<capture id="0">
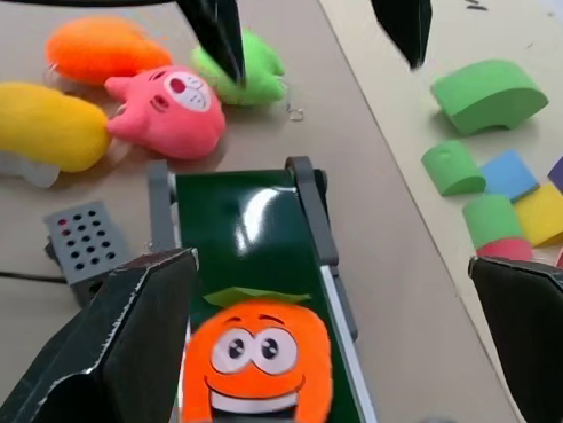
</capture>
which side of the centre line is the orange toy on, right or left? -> Left.
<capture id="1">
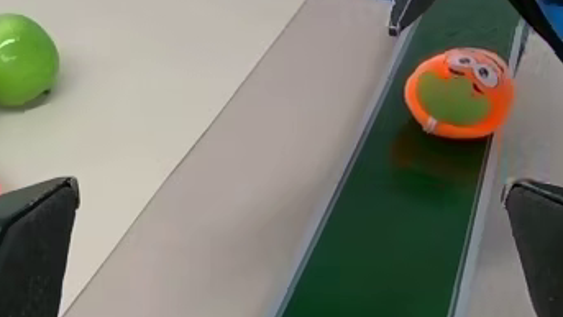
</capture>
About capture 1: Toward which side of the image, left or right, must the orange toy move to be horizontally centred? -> Left.
